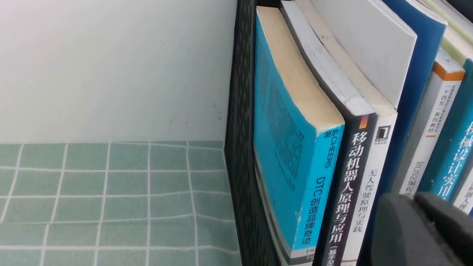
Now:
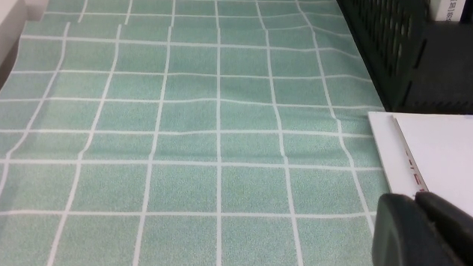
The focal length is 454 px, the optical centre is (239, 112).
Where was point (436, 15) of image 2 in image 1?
out of view
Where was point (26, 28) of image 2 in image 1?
out of view
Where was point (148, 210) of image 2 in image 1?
out of view
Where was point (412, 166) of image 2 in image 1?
out of view
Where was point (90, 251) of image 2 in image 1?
out of view
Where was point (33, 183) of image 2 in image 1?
out of view
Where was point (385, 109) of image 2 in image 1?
out of view
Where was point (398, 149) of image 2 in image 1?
out of view
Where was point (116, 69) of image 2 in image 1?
out of view
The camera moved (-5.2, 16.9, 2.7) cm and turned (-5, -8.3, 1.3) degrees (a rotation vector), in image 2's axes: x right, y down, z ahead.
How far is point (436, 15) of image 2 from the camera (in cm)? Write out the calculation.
In image 1: out of view, so can't triangulate
Estimated depth ≈ 33.5 cm
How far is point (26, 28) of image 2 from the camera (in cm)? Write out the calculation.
In image 1: out of view, so can't triangulate
Estimated depth ≈ 47.7 cm
